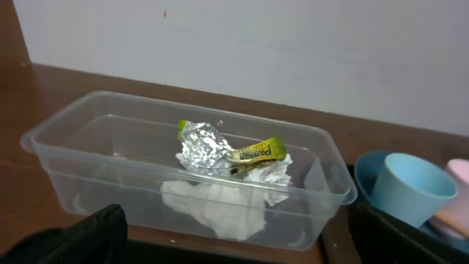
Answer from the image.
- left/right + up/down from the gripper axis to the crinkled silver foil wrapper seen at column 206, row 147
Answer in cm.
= left by 3.9, down by 8.3
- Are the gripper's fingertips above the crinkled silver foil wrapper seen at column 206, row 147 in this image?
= no
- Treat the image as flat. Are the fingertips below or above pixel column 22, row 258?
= above
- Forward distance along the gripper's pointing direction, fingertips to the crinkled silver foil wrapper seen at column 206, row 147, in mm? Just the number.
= 203
